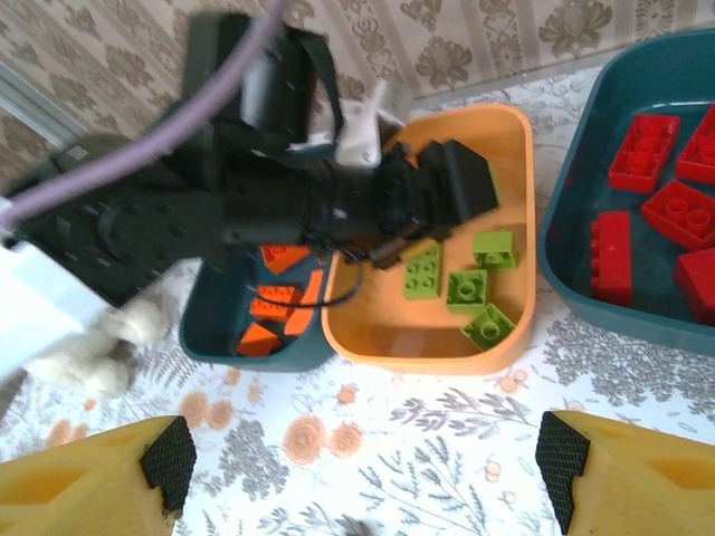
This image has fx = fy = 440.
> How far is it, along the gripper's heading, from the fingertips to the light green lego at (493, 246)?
approx. 258 millimeters
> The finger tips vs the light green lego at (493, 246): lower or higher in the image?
lower
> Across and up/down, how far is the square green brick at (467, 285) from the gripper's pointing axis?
87 millimeters to the right / 91 millimeters down
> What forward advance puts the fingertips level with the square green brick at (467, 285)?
approx. 245 millimeters
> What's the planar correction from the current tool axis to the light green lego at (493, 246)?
108 millimeters to the right / 62 millimeters down
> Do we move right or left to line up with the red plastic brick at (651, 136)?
right
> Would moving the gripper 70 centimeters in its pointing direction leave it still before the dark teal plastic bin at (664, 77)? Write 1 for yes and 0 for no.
0
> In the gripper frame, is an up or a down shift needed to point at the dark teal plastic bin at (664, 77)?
up
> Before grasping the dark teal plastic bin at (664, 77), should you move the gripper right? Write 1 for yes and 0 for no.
1
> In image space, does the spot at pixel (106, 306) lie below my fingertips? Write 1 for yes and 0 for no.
0
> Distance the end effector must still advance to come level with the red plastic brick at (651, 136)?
approx. 287 millimeters
